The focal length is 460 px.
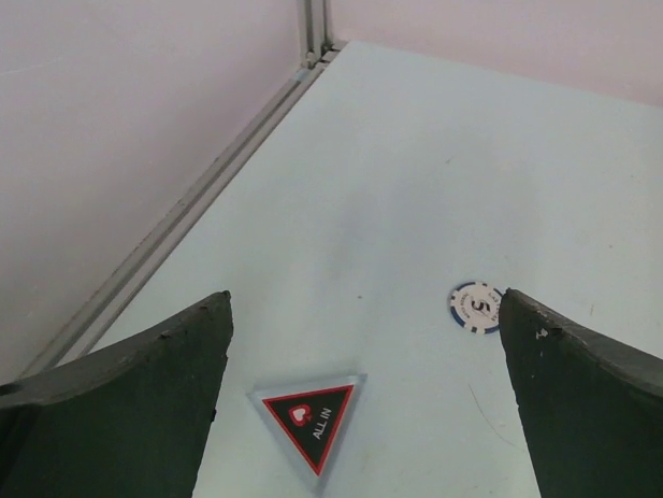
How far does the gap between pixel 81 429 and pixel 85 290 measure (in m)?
0.319

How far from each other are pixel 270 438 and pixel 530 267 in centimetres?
21.4

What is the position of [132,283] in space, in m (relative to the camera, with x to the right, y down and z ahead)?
(-0.141, 0.024, 0.341)

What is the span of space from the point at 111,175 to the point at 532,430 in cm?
33.4

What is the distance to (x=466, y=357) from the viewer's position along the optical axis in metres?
0.286

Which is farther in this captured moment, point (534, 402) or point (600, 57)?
point (600, 57)

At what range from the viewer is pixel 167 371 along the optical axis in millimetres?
106

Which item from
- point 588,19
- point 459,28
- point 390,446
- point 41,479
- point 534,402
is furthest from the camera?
point 459,28

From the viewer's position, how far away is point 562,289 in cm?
31.6

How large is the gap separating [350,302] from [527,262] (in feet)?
0.443

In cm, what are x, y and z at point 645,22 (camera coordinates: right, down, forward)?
(29.8, -21.6, 41.1)

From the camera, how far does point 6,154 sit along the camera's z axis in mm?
276

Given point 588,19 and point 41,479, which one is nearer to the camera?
point 41,479

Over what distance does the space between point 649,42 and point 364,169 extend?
309 mm

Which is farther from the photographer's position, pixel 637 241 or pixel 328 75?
pixel 328 75

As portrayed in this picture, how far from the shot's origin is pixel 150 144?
380 mm

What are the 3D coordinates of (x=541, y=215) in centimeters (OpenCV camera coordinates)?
(17.0, -2.7, 36.2)

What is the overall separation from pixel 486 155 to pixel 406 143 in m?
0.073

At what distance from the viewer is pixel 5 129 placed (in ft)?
0.889

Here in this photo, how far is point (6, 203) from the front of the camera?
0.285 meters

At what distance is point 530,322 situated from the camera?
0.117 metres

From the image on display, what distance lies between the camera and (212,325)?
0.135m

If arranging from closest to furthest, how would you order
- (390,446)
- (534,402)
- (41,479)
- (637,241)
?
(41,479), (534,402), (390,446), (637,241)
